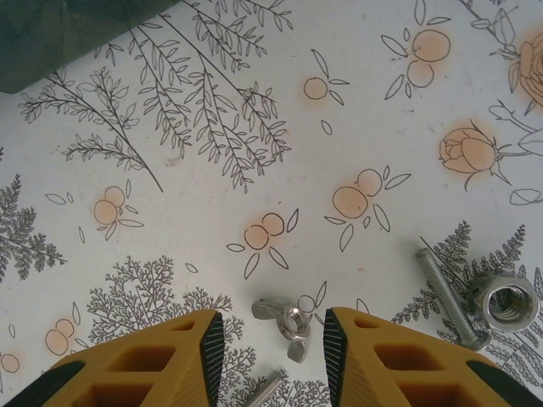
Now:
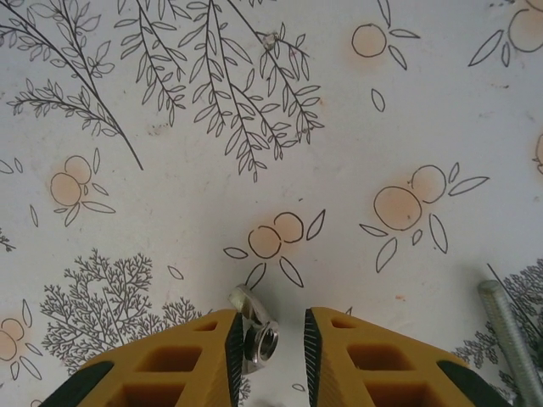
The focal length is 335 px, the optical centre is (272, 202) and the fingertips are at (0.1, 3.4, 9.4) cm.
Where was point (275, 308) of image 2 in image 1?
[270, 288]
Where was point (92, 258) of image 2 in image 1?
[127, 263]
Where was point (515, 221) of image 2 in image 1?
[434, 203]
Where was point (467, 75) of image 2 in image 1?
[385, 106]
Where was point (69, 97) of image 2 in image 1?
[107, 145]
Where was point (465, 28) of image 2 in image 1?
[378, 75]
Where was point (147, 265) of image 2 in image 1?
[169, 264]
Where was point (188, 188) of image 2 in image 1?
[197, 202]
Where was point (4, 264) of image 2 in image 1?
[58, 275]
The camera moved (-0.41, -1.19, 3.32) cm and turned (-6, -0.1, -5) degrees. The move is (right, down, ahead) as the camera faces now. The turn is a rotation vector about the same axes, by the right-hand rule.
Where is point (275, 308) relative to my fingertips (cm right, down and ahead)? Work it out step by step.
In image 1: (270, 288)
Lens distortion: small
Without the rotation = (270, 288) rotated by (6, 0.1, 5) degrees = (265, 251)
Parallax in y = 251 - 308 = -57 px
Pixels from centre = 251 - 202 = 49 px
Depth = (focal length * move down - pixels from centre * move ahead) / parallax = (335 * (-1.19) - 49 * 3.32) / (-57) = (-398.65 - 162.68) / (-57) = -561.33 / (-57) = 9.8 cm
Right of the camera = (x - centre x) * depth / focal length = (275 - 272) * 9.8 / 335 = 0.1 cm
Down from the camera = (y - centre y) * depth / focal length = (308 - 202) * 9.8 / 335 = 3.1 cm
Offset = (right, down, depth) - fingertips = (0.1, 3.1, 9.8) - (0.1, 3.4, 9.4) = (0.0, -0.3, 0.4) cm
Would the fingertips close on that exact spot? maybe
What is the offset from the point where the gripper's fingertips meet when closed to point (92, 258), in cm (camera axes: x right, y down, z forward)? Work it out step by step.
In image 1: (127, 263)
Lens distortion: small
Without the rotation = (127, 263) rotated by (6, 0.1, 5) degrees = (126, 215)
Parallax in y = 215 - 258 = -43 px
Pixels from centre = 215 - 202 = 13 px
Depth = (focal length * move down - pixels from centre * move ahead) / parallax = (335 * (-1.19) - 13 * 3.32) / (-43) = (-398.65 - 43.16) / (-43) = -441.81 / (-43) = 10.3 cm
Right of the camera = (x - centre x) * depth / focal length = (92 - 272) * 10.3 / 335 = -5.5 cm
Down from the camera = (y - centre y) * depth / focal length = (258 - 202) * 10.3 / 335 = 1.7 cm
Offset = (right, down, depth) - fingertips = (-5.5, 1.7, 10.3) - (0.1, 3.4, 9.4) = (-5.6, -1.7, 0.9) cm
Would the fingertips close on that exact spot? no
